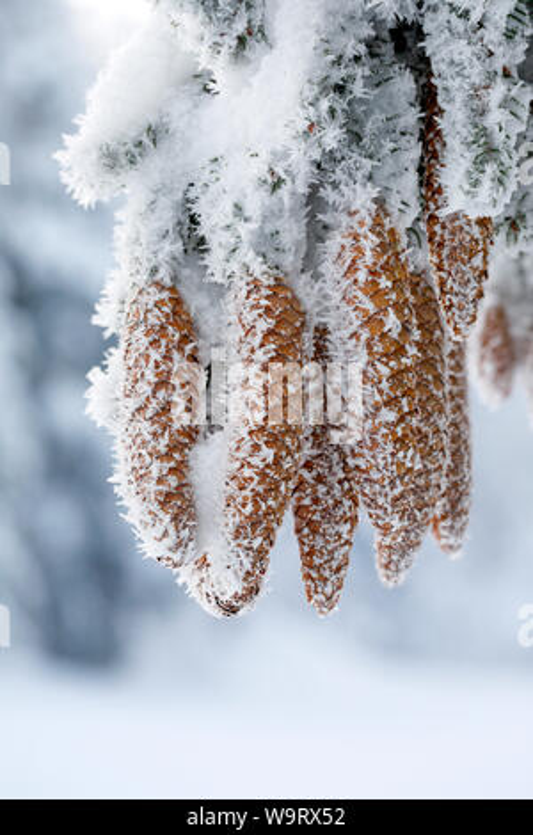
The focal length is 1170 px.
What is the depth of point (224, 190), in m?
0.40
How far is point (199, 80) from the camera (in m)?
0.43
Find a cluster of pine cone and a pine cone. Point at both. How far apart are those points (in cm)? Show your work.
Cluster of pine cone: pixel (311, 457), depth ≈ 42.6 cm
Pine cone: pixel (389, 395), depth ≈ 39.5 cm
Difference across the image ≈ 3.4 cm
Depth difference = 42.6 - 39.5 = 3.1 cm
Total distance = √(difference across the image² + depth difference²) = √(3.4² + 3.1²) = 4.6 cm
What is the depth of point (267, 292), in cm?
39.2
